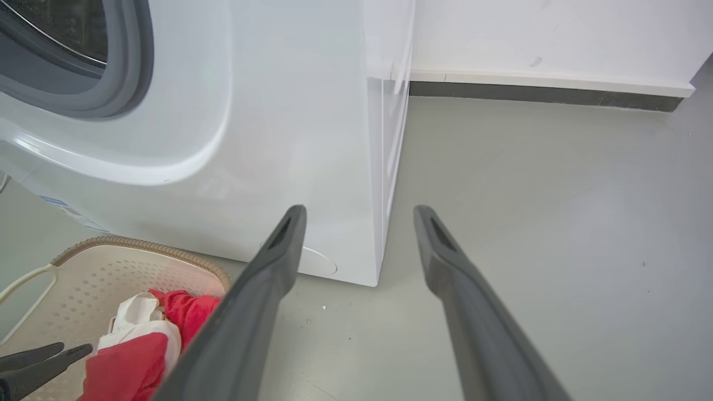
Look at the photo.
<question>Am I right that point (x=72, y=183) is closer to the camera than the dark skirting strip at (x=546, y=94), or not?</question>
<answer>Yes</answer>
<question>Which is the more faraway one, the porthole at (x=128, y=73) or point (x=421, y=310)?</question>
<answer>point (x=421, y=310)</answer>
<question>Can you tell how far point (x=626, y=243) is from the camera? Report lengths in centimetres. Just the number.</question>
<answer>45</answer>
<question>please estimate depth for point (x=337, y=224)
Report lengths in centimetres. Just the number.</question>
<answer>30</answer>
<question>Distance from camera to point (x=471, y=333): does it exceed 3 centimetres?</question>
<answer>Yes</answer>
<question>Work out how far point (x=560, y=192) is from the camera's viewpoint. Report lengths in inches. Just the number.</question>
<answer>21</answer>
